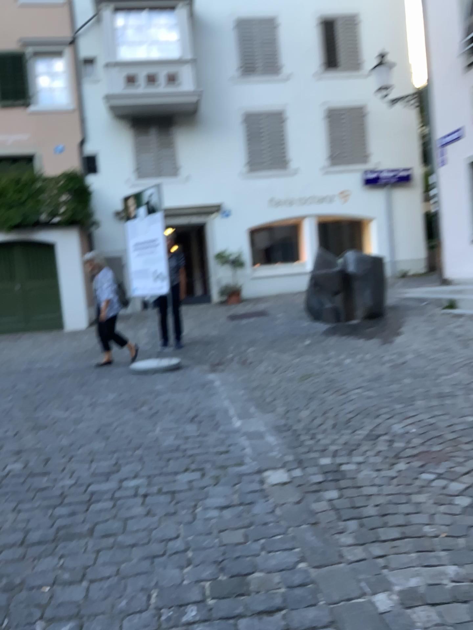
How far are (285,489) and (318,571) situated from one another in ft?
2.38

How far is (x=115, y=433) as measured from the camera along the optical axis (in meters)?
3.89

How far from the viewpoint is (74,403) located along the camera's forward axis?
474cm

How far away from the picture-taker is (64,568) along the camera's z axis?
2242 mm

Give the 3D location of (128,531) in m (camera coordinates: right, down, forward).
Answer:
(-0.51, 1.05, 2.49)

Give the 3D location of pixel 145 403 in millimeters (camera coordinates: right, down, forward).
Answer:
(-781, 829, 4586)

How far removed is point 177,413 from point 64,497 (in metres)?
1.45

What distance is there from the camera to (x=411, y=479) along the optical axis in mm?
2740

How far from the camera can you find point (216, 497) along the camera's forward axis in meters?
2.78

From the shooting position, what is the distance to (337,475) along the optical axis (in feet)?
9.51

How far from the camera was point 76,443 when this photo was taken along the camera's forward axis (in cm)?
374

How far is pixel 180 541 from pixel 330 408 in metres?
1.98

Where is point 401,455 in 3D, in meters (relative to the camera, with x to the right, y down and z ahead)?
(0.96, 0.85, 3.06)

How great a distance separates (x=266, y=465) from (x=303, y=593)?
3.91 feet

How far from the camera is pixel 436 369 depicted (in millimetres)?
4773

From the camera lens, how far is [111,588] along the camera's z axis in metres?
2.08
